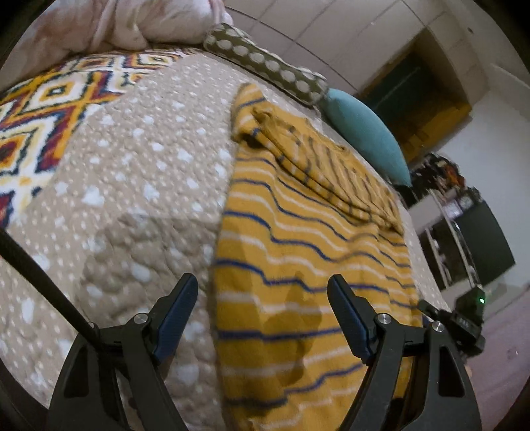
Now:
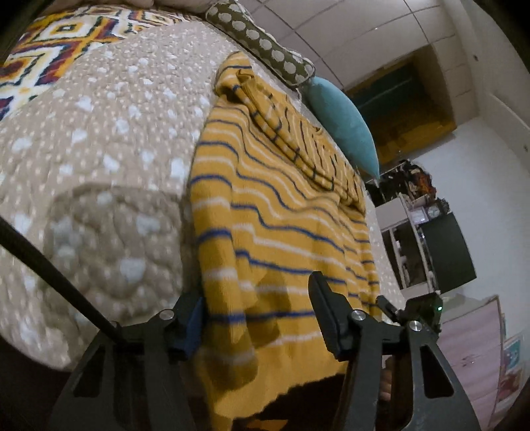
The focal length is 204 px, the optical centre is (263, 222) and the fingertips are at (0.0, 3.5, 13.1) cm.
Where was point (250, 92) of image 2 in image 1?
[271, 135]
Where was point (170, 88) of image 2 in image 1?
[184, 148]
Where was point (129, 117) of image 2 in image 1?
[146, 202]
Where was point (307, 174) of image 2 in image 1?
[343, 210]
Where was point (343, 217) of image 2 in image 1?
[383, 245]
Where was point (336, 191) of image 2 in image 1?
[374, 221]
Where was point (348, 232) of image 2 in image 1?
[390, 260]
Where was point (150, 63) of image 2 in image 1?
[156, 120]
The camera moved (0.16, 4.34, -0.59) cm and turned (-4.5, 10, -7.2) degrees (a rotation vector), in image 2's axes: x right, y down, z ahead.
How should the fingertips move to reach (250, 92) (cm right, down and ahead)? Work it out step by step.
Same point in image 1: (271, 135)
Lens distortion: too large to triangulate
Depth ≈ 21.6 cm
Right of the camera ≈ -1.7 cm
Down from the camera ≈ -16.0 cm
From the fingertips = (right, down, depth) − fingertips = (-1.7, -16.0, 21.6) − (0.0, 3.5, 13.1) = (-1.7, -19.5, 8.5) cm
Would the fingertips close on that exact spot? no
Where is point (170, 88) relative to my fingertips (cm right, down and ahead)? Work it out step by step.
Same point in image 1: (184, 148)
Lens distortion: too large to triangulate
Depth ≈ 16.2 cm
Right of the camera ≈ -9.6 cm
Down from the camera ≈ -13.8 cm
From the fingertips = (right, down, depth) − fingertips = (-9.6, -13.8, 16.2) − (0.0, 3.5, 13.1) = (-9.6, -17.3, 3.1) cm
Would the fingertips close on that exact spot? no
